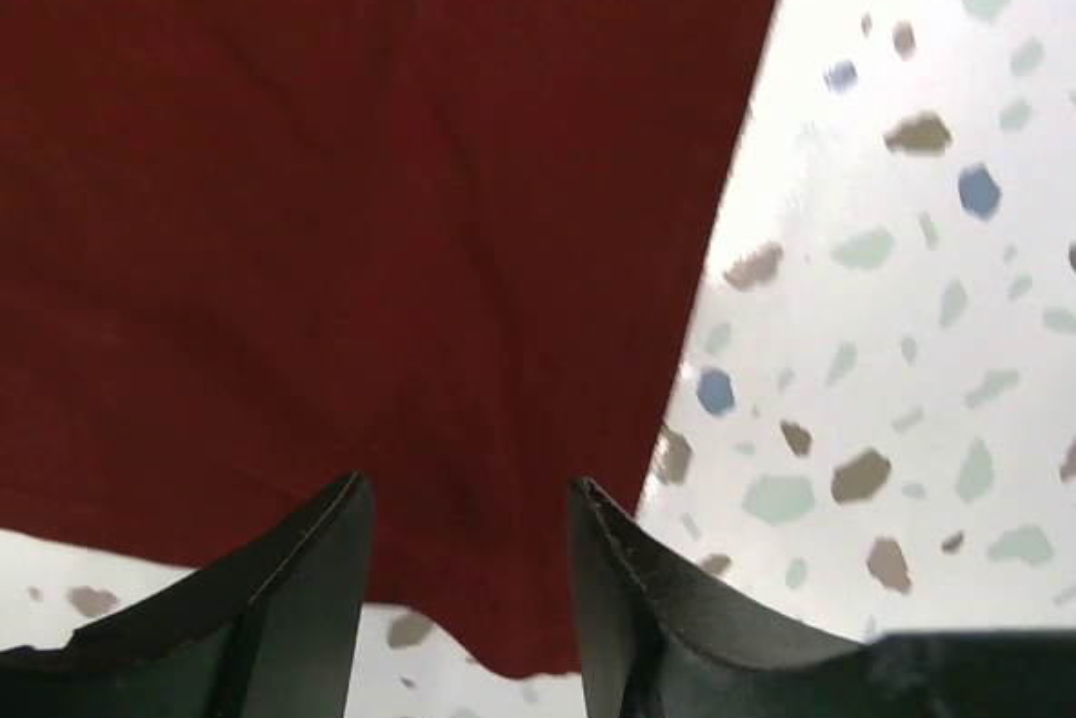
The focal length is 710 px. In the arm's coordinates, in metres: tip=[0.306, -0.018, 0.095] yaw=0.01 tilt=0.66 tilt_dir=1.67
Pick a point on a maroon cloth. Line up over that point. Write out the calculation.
Maroon cloth: pixel (286, 208)
Where the gripper would land: (494, 401)
Error right in the picture ~ -0.066 m
Error up in the picture ~ 0.061 m
Picture right, in the arm's axes = (cos(yaw), sin(yaw)) = (cos(0.01), sin(0.01)) = (1.000, 0.010)
Picture up, in the arm's axes = (-sin(yaw), cos(yaw)) = (-0.010, 1.000)
Move = error right * picture right + error up * picture up = -0.066 * (1.000, 0.010) + 0.061 * (-0.010, 1.000) = (-0.067, 0.060) m
Target = tip + move = (0.306, -0.018) + (-0.067, 0.060) = (0.239, 0.042) m
Length of the move = sqrt((-0.067)**2 + 0.060**2) = 0.090 m
Already lined up (within 0.02 m)? 0.090 >= 0.02, so no
